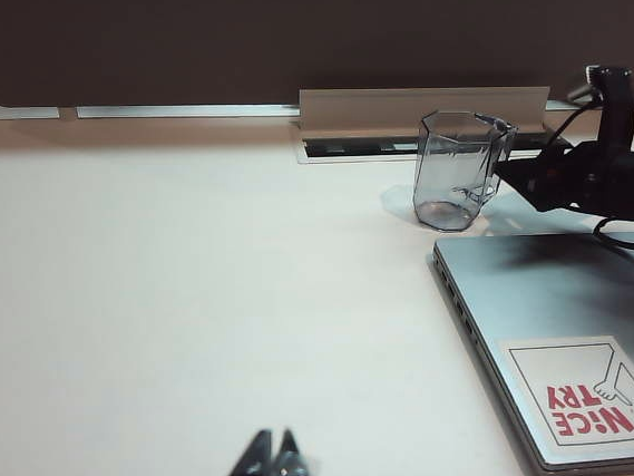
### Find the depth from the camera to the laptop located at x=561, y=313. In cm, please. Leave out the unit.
39.1

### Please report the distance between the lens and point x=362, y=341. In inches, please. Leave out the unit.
15.2

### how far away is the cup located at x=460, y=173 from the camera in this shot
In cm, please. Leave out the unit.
47.3

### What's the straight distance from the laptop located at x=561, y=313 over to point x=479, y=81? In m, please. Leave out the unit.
0.458

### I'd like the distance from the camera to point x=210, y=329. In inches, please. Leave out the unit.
15.4

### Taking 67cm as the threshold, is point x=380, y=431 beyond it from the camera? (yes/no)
no

